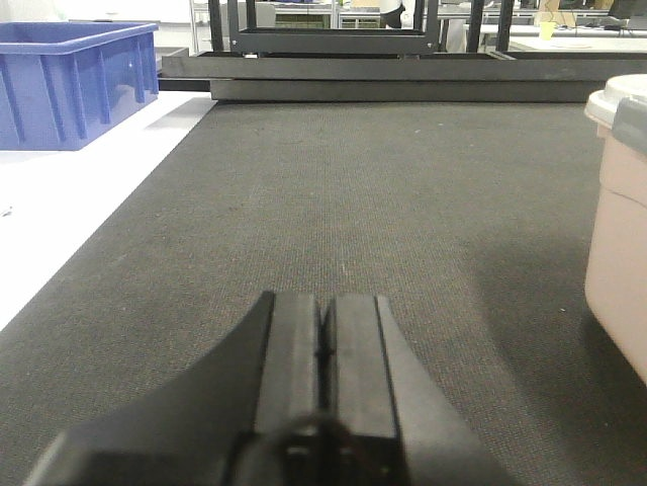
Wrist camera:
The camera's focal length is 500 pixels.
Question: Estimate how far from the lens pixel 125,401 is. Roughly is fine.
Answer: 0.27 meters

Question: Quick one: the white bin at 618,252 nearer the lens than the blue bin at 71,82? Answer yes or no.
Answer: yes

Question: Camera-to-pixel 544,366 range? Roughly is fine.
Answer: 0.30 meters

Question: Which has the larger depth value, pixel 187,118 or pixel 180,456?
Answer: pixel 187,118

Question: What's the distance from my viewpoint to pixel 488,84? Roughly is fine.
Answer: 0.96 meters

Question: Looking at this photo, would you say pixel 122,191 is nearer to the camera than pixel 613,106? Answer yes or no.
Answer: no

